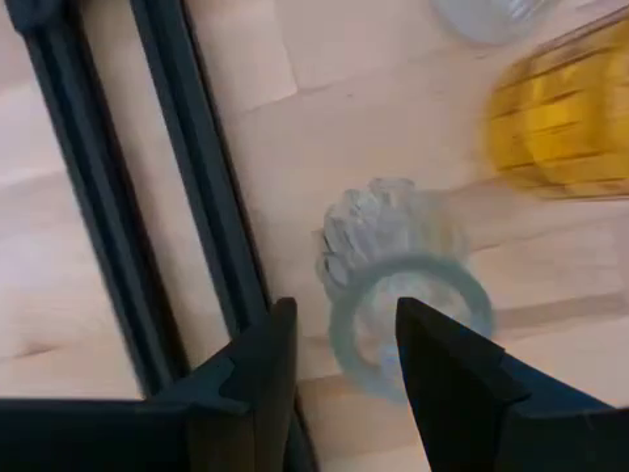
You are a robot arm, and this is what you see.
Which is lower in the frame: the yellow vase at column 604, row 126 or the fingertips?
The fingertips.
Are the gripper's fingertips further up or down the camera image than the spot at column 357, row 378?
Up.
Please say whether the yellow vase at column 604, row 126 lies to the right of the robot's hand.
Yes.
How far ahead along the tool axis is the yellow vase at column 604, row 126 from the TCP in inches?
0.8
